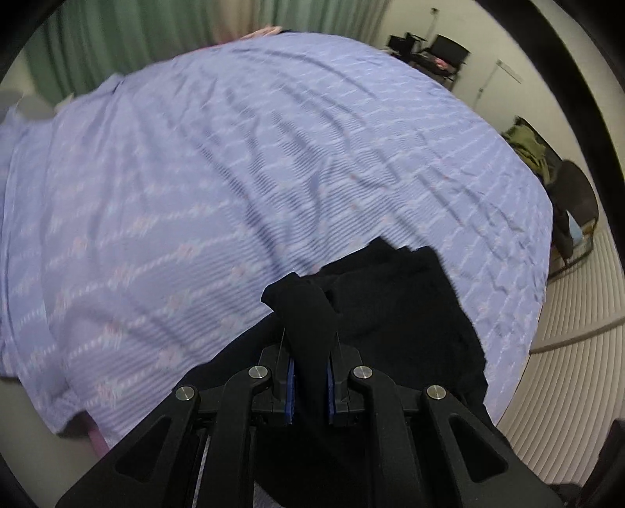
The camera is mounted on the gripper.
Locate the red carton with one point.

not visible

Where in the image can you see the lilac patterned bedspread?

column 234, row 176

